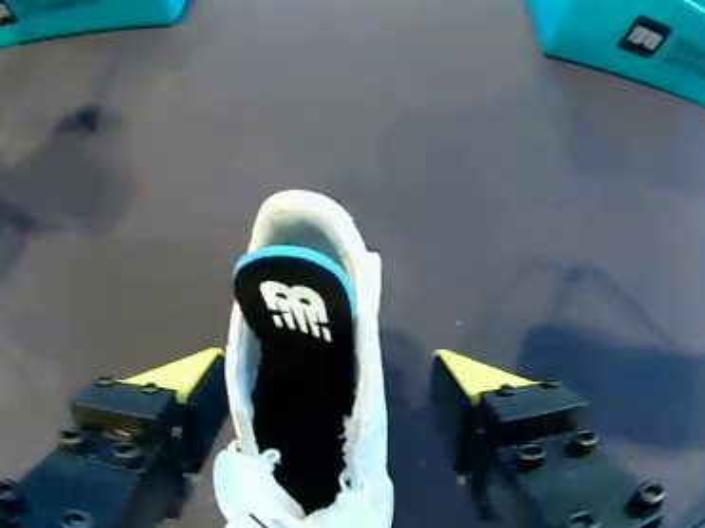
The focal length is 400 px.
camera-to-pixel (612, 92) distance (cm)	35.3
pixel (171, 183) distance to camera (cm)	30.6
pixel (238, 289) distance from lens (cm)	18.2
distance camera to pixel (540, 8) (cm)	34.8
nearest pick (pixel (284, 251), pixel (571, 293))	pixel (284, 251)
